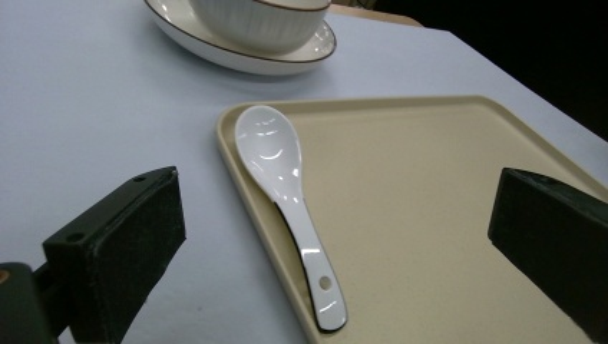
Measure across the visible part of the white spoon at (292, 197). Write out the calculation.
True span ≈ 13.2 cm
Edges: (251, 108), (346, 315)
Span in the image = √((346 − 251)² + (315 − 108)²) = 228 px
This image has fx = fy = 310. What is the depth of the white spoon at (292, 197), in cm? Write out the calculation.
Depth = focal length × true span / span in the image = 310 × 13.2 / 228 = 17.9 cm
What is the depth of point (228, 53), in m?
0.230
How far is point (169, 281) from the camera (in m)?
0.139
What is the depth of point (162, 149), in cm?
18.8
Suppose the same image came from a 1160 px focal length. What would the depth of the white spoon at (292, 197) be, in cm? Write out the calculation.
Depth = focal length × true span / span in the image = 1160 × 13.2 / 228 = 67.2 cm
